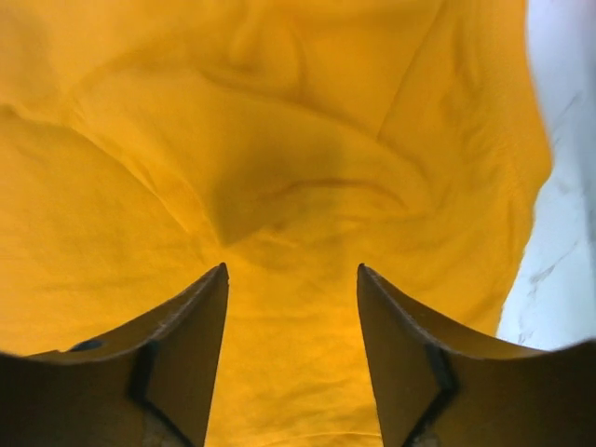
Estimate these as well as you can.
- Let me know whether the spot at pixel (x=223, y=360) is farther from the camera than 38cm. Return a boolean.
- false
